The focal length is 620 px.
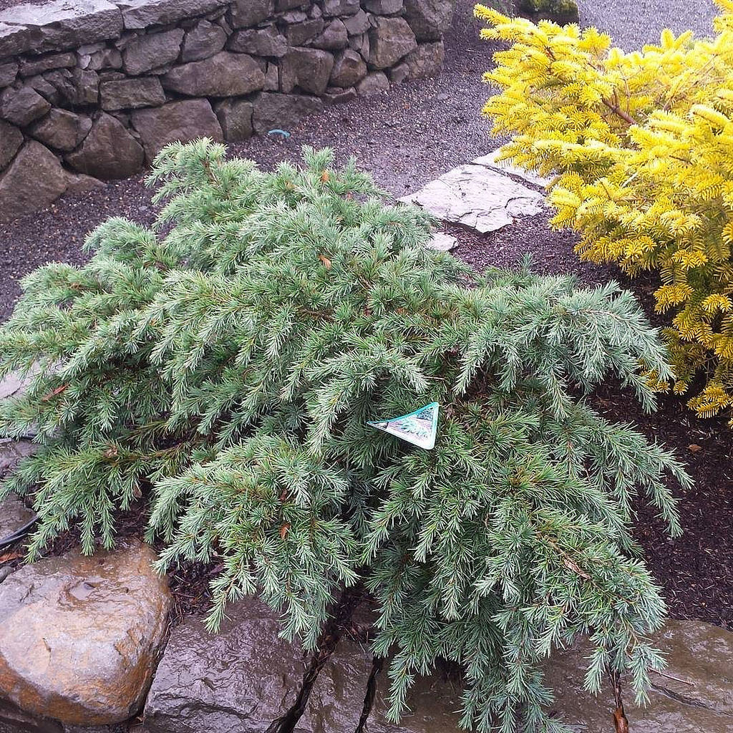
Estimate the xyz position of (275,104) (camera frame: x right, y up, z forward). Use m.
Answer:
(-0.79, 2.28, 5.37)

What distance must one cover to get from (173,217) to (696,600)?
8.49 ft

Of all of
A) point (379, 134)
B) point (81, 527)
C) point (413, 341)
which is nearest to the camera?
point (413, 341)

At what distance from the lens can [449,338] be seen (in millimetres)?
1712

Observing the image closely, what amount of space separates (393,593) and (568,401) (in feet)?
2.42

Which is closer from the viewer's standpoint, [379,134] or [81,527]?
[81,527]

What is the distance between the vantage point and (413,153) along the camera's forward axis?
5.34m

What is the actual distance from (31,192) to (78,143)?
490mm

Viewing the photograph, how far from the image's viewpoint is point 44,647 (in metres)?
1.99

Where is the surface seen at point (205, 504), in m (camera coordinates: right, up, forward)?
(-0.43, -0.37, 1.66)

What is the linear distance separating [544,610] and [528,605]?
9 centimetres

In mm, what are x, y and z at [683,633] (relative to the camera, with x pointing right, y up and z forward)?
(1055, -888, 2049)

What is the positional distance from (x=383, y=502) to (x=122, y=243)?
1677mm

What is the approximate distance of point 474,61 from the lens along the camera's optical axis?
684 centimetres

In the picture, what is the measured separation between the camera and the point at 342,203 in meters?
2.47

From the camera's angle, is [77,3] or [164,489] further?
[77,3]

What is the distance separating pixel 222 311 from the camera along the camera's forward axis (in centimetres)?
180

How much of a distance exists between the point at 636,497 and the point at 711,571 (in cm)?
35

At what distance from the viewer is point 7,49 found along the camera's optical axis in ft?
12.6

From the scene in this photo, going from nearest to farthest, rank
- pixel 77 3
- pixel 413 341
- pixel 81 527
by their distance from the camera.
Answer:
pixel 413 341
pixel 81 527
pixel 77 3

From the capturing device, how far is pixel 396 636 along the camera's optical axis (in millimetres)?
1771

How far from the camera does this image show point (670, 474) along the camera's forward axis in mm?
2504

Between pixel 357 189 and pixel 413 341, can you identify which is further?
pixel 357 189
